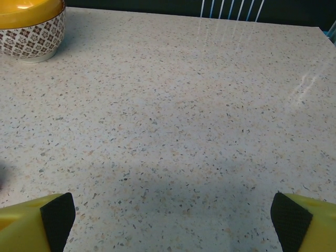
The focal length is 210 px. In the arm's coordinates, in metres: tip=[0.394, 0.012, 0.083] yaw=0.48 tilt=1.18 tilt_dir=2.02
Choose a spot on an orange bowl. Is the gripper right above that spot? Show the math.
Orange bowl: pixel (29, 26)
Spot straight below the gripper: (165, 242)
Gap right in the picture ≈ -0.152 m
Gap up in the picture ≈ 0.193 m
Picture right, in the arm's axes = (cos(yaw), sin(yaw)) = (cos(0.48), sin(0.48)) = (0.887, 0.462)
Picture up, in the arm's axes = (-sin(yaw), cos(yaw)) = (-0.462, 0.887)
Move = gap right × picture right + gap up × picture up = -0.152 × (0.887, 0.462) + 0.193 × (-0.462, 0.887) = (-0.224, 0.101) m
Goal = tip + move = (0.394, 0.012) + (-0.224, 0.101) = (0.170, 0.113) m
Length of the move = √((-0.224)² + 0.101²) = 0.246 m
Lined up (within 0.02 m)? 0.246 ≥ 0.02, so no
